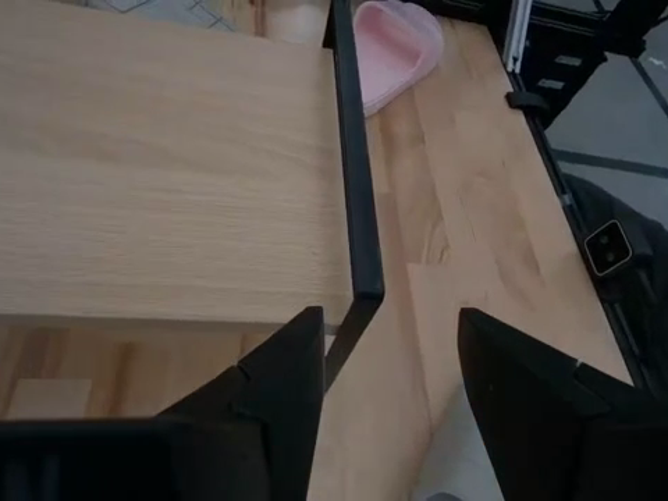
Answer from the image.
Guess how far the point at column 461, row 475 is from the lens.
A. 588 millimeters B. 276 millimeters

B. 276 millimeters

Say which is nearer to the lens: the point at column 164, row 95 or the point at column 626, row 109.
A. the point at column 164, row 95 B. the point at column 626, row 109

A. the point at column 164, row 95

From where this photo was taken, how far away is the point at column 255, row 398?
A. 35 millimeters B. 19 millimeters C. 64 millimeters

C. 64 millimeters

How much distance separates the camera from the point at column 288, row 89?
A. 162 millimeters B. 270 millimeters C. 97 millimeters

B. 270 millimeters

